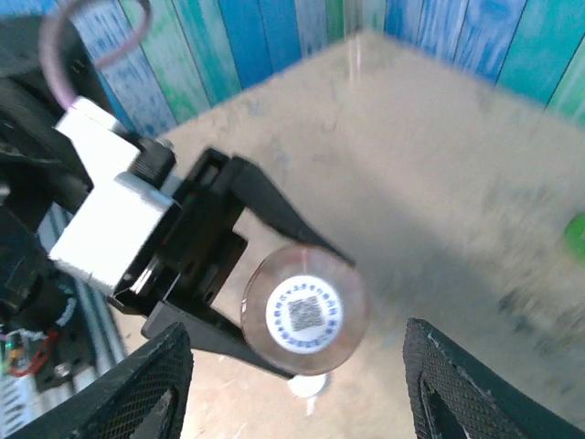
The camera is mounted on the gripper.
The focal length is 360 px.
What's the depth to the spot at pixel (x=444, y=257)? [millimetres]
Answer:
Somewhere near 442 mm.
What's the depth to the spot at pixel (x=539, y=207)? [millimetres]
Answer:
Somewhere near 463 mm.
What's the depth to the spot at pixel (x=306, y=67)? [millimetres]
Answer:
Somewhere near 745 mm.
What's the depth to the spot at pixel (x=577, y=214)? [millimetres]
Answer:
Somewhere near 416 mm.
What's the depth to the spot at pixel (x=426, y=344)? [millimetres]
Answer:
Somewhere near 81 mm.
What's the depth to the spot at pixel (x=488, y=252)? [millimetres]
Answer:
Somewhere near 436 mm.
